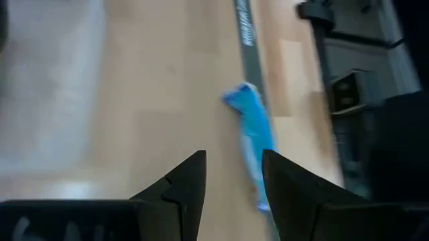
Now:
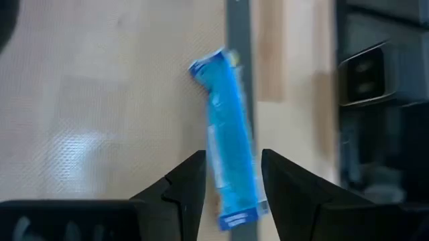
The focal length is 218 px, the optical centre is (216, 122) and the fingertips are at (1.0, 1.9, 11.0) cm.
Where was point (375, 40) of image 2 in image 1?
[350, 63]
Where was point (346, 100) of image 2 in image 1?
[335, 110]
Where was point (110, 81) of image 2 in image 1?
[169, 110]
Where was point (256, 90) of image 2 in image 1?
[271, 110]
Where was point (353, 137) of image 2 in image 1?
[343, 138]
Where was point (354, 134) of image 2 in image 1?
[344, 136]
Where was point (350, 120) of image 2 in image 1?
[339, 126]
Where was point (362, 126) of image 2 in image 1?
[349, 129]
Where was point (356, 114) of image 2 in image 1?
[343, 120]
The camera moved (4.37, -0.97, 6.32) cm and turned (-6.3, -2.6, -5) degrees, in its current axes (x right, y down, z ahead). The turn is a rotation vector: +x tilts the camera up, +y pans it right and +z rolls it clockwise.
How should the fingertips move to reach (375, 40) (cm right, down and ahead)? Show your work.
In image 1: (350, 63)
Lens distortion: small
Corrected for the turn = (350, 63) rotated by (6.3, 2.6, 5) degrees = (375, 47)
Disparity in y = 47 - 40 = 7 px, too small to triangulate
Depth: about 22.8 cm
Right of the camera: about 16.9 cm
Down from the camera: about -8.7 cm
From the fingertips = (right, down, depth) - fingertips = (16.9, -8.7, 22.8) - (1.0, 1.9, 11.0) = (15.9, -10.6, 11.8) cm
Is that point where the fingertips would close? no
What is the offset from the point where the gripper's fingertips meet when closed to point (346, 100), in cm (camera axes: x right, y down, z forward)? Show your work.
In image 1: (335, 110)
Lens distortion: small
Corrected for the turn = (335, 110) rotated by (6.3, 2.6, 5) degrees = (351, 96)
Disparity in x = 351 - 346 = 5 px, too small to triangulate
Depth: about 20.0 cm
Right of the camera: about 12.1 cm
Down from the camera: about -2.0 cm
From the fingertips = (right, down, depth) - fingertips = (12.1, -2.0, 20.0) - (1.0, 1.9, 11.0) = (11.1, -3.9, 9.0) cm
Is that point where the fingertips would close? no
